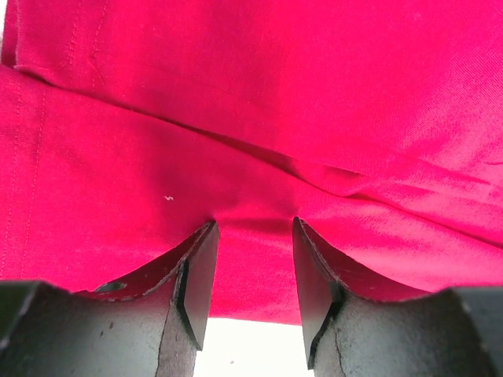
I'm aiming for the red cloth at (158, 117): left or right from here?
left

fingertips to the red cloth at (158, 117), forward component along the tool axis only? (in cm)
approx. 2.1 centimeters

